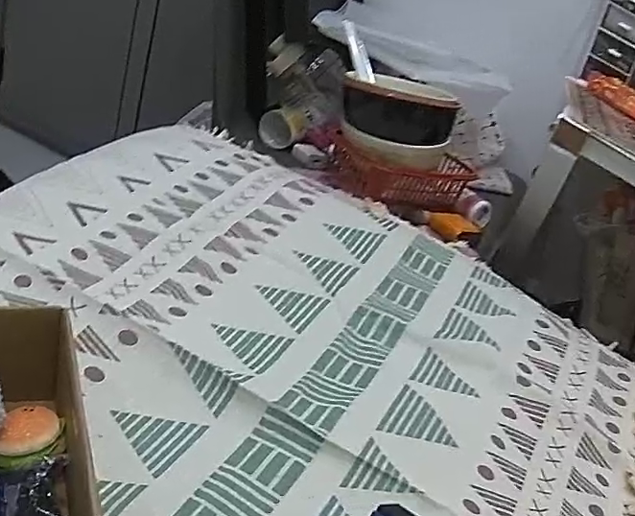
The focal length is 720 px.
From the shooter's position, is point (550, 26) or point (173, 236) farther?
point (550, 26)

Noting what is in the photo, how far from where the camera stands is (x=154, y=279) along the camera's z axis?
68.4 centimetres

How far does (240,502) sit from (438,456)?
185 mm

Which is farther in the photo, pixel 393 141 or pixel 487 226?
pixel 487 226

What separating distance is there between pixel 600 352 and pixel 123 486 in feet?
1.938

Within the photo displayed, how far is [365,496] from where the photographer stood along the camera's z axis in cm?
52.6

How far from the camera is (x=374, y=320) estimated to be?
721mm

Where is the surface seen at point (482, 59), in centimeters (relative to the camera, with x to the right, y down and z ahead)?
(30.7, -35.3, 123.2)

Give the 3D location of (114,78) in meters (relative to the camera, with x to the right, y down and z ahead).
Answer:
(-0.458, -0.431, 1.600)

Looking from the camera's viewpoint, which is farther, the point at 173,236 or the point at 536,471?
the point at 173,236

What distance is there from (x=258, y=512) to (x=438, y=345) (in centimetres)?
29.6

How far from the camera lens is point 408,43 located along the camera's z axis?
103.3 cm

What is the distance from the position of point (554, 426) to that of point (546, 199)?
0.337m

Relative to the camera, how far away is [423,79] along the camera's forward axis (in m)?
0.994

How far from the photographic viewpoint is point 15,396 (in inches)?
19.82

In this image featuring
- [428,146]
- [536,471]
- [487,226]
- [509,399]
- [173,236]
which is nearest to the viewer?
[536,471]

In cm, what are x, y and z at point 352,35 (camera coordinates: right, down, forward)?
(6.0, -31.1, 97.9)

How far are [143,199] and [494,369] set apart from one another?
420mm

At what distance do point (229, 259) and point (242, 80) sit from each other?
41.0 centimetres

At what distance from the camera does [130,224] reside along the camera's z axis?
74.2 cm

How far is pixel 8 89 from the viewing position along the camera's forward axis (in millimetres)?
1758

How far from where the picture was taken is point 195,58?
4.899 ft

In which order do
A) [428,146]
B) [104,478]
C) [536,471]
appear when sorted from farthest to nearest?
1. [428,146]
2. [536,471]
3. [104,478]
